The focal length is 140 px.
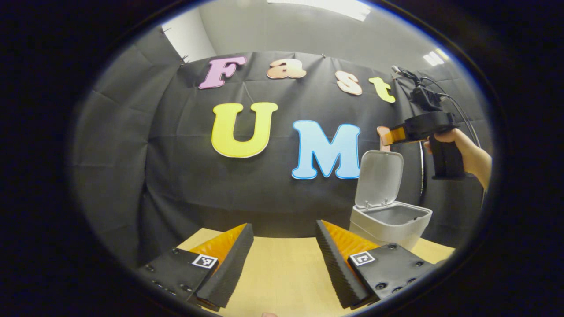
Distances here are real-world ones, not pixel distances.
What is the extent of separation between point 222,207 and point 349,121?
786 millimetres

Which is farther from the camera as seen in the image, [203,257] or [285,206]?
[285,206]

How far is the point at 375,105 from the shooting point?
613mm

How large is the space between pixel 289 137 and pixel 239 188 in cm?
34.6

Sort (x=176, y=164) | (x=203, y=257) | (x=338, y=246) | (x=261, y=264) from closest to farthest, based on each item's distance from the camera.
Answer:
(x=203, y=257)
(x=338, y=246)
(x=261, y=264)
(x=176, y=164)

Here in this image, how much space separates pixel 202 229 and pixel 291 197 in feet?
1.758

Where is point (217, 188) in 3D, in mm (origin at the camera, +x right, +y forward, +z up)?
(-300, 601, -148)

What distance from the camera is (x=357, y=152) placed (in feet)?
2.027

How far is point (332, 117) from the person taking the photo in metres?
0.625

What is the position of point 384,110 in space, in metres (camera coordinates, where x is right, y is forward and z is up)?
(0.604, 0.615, 0.337)

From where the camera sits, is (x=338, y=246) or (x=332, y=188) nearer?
(x=338, y=246)

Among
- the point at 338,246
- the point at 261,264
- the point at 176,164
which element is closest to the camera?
the point at 338,246

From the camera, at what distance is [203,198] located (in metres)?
0.597

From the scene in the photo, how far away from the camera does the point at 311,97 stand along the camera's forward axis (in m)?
0.630

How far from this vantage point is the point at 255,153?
24.12 inches

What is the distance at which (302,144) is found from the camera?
61.3cm

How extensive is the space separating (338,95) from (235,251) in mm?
792

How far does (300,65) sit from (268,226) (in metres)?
1.011

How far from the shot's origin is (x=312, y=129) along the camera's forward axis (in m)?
0.617

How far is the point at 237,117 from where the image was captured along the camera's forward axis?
24.41 inches

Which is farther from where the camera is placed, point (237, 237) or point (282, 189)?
point (282, 189)

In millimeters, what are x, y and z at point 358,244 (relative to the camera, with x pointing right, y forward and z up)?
(62, 81, -76)

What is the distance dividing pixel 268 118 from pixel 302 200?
0.461m
